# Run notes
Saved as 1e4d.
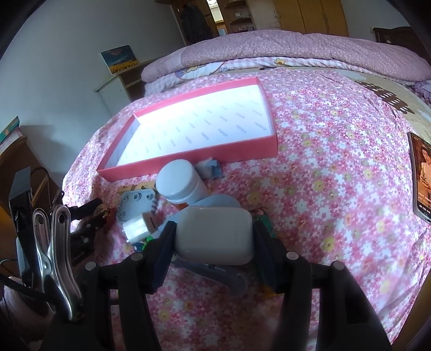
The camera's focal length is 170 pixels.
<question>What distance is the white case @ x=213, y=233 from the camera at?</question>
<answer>102 millimetres</answer>
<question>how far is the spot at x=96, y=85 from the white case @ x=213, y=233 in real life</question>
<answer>1843 millimetres</answer>
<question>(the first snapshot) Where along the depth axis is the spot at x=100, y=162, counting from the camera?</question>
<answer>243 millimetres</answer>
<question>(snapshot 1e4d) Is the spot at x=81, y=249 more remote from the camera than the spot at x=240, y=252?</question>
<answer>yep</answer>
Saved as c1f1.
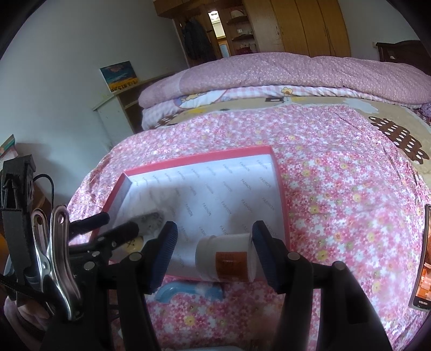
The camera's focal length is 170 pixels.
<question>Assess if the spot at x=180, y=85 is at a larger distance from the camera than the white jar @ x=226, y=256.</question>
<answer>yep</answer>
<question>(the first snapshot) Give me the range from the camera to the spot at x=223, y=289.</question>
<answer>117 millimetres</answer>
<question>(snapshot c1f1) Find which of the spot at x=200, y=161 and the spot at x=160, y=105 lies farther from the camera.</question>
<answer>the spot at x=160, y=105</answer>
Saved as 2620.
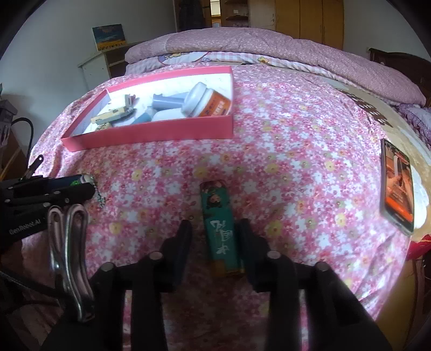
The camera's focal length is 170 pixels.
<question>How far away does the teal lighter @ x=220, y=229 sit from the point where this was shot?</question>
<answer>115 millimetres</answer>
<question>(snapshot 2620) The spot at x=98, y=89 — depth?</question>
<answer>424 millimetres</answer>
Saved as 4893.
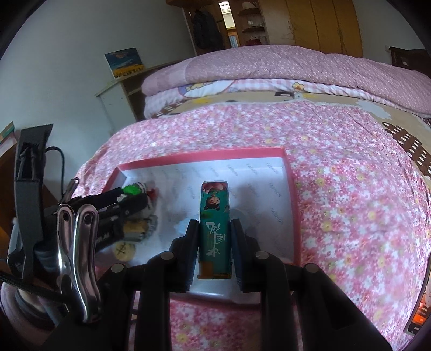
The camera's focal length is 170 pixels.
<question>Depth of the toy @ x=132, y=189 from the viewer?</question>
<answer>199 millimetres</answer>
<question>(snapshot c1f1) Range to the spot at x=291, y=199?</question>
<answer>195 millimetres</answer>
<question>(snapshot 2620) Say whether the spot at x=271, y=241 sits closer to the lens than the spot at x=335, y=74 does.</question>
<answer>yep</answer>
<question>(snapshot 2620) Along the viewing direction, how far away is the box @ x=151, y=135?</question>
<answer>178 millimetres</answer>
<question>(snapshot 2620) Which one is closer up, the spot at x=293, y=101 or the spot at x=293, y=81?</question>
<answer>the spot at x=293, y=101</answer>
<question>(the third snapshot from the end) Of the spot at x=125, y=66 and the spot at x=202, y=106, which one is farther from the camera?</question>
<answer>the spot at x=125, y=66</answer>
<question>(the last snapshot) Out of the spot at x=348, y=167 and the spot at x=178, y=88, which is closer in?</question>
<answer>the spot at x=348, y=167</answer>
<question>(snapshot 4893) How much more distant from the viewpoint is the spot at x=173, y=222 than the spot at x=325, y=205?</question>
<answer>36 millimetres</answer>
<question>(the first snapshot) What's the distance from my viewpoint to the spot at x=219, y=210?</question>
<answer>113 millimetres</answer>
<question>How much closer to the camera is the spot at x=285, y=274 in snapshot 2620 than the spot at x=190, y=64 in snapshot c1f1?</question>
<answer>2672 millimetres</answer>
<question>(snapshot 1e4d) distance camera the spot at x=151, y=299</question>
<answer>121 millimetres</answer>
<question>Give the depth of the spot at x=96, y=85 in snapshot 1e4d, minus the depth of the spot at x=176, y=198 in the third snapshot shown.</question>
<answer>979 millimetres</answer>
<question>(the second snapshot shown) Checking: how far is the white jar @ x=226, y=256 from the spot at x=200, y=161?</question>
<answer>176 millimetres</answer>
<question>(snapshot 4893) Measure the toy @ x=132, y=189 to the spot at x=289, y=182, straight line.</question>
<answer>192 millimetres</answer>
